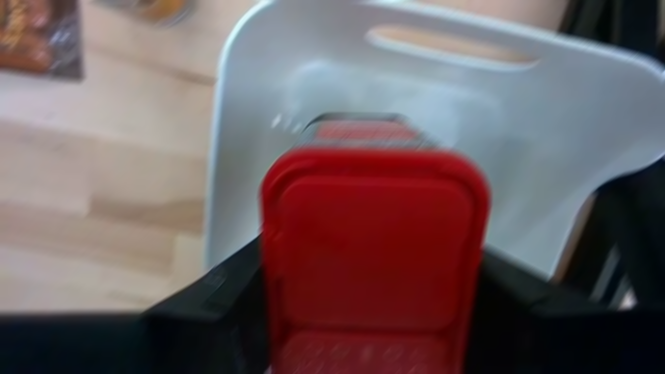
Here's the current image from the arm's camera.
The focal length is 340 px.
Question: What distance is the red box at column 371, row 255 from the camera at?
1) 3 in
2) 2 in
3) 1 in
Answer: 1

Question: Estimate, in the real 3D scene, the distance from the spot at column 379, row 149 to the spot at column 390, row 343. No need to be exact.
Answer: 2 in

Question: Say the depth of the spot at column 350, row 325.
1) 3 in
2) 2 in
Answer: 1

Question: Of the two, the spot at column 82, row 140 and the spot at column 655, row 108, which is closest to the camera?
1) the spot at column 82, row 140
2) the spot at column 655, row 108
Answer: 2

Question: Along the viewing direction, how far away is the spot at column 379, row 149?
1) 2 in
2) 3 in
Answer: 2

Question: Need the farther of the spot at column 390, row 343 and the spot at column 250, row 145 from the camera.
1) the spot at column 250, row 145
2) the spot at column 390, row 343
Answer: 1

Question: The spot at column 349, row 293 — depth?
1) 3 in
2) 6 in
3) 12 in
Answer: 1

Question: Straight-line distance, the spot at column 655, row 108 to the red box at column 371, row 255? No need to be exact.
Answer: 4 in

